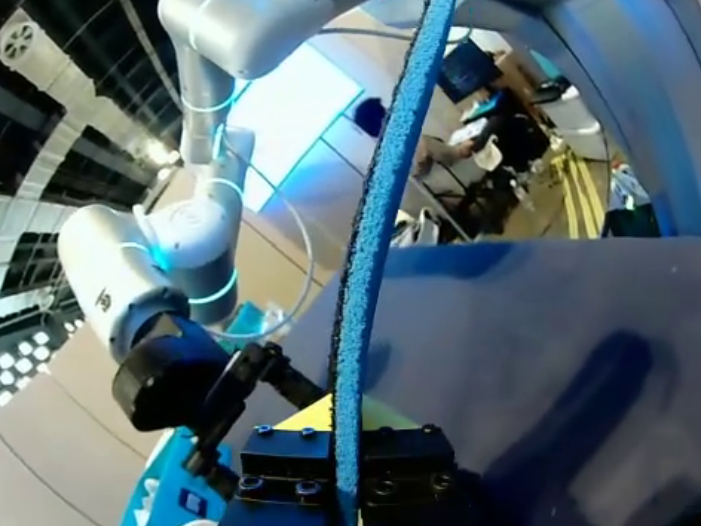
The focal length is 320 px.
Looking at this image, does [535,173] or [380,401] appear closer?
[380,401]

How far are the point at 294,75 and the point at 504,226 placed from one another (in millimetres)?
1560

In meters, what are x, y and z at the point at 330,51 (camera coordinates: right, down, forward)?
(-0.152, -1.655, 2.049)

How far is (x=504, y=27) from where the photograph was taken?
1.179 ft

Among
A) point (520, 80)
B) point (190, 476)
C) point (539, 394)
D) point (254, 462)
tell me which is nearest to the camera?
point (254, 462)

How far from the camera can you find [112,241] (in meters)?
0.24

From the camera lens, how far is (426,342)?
0.39 metres

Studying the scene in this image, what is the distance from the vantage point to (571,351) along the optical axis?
0.21 metres

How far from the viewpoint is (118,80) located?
3397 millimetres

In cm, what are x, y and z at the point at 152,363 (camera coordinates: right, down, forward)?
(-11.7, 5.8, 15.2)

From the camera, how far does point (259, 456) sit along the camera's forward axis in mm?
66

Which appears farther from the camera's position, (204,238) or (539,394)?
(204,238)

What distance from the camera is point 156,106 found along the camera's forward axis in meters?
4.52

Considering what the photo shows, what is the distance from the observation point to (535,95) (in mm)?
1419

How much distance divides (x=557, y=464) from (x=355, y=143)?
2120 mm

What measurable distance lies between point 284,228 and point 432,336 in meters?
1.97

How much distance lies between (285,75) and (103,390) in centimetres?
260.2

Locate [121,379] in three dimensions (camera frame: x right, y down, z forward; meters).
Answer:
(-0.140, 0.069, 0.144)

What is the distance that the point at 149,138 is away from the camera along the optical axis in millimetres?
4735

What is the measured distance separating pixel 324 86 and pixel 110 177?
546.9 cm

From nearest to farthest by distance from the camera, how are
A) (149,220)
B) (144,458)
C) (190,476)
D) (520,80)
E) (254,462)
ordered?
1. (254,462)
2. (149,220)
3. (190,476)
4. (144,458)
5. (520,80)

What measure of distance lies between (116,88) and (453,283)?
18.797 ft
